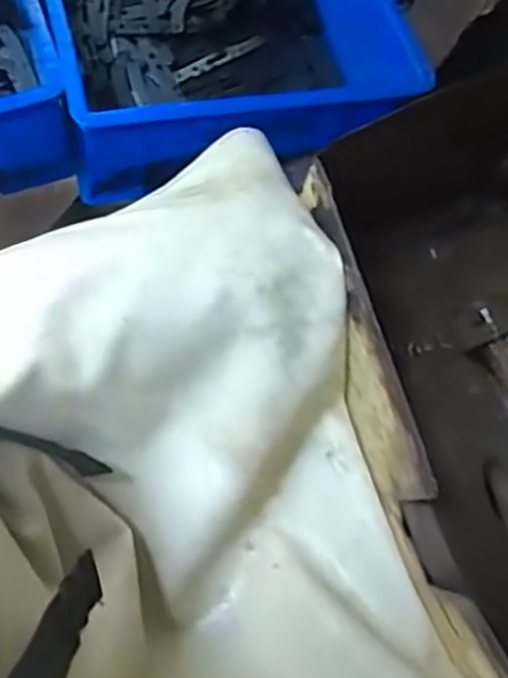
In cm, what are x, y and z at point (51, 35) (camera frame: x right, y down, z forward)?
(-16.7, -25.1, 52.8)

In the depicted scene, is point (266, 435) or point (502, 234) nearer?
point (266, 435)

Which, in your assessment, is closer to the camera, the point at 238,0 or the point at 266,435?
the point at 266,435

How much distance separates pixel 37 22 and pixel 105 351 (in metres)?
0.319

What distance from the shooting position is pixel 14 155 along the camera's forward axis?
0.573 meters

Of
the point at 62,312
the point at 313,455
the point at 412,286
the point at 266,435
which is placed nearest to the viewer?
the point at 62,312

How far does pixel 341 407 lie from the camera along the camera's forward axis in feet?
1.629

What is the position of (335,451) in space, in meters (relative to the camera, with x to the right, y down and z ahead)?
(0.050, 0.069, 0.495)

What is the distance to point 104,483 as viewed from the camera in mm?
455

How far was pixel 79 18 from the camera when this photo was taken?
0.643 m

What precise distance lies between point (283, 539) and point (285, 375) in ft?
0.400

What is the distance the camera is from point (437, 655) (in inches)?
18.00

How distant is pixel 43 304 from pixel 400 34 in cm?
40.7

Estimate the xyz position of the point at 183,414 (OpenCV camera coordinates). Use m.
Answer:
(-0.045, 0.043, 0.437)

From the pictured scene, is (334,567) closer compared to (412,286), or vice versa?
(334,567)

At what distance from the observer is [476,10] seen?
52.0cm

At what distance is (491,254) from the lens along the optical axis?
66.6 centimetres

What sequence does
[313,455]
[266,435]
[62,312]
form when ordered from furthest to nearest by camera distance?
[313,455] > [266,435] > [62,312]

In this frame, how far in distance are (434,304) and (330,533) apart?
255 mm

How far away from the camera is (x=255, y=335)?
421 mm

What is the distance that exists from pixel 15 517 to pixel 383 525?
0.227 m

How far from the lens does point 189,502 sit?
1.497ft

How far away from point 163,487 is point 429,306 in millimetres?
316
